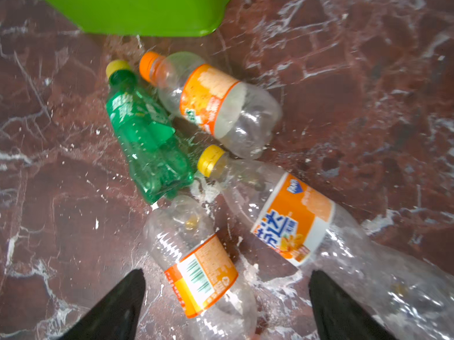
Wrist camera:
is the orange cap at pixel x=148, y=60 more right than the gripper fingers
[1] No
[2] Yes
1
How far forward of the tool tip is the orange cap at pixel x=148, y=60, along the tool axis?
[1] 31 cm
[2] 17 cm
2
Is it an upward or downward move in the gripper's image to point at the orange cap at pixel x=148, y=60?
[1] up
[2] down
1
